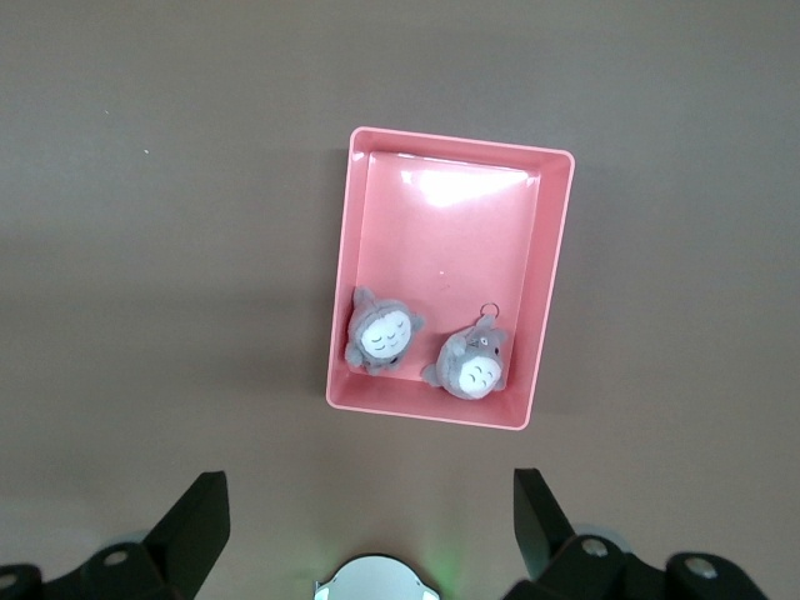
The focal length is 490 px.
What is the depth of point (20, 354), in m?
0.69
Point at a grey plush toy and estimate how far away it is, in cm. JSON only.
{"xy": [381, 328], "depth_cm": 58.9}
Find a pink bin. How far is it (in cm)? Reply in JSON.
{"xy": [454, 221], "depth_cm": 62.4}
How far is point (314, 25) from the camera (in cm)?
58.3
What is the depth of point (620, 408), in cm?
66.6
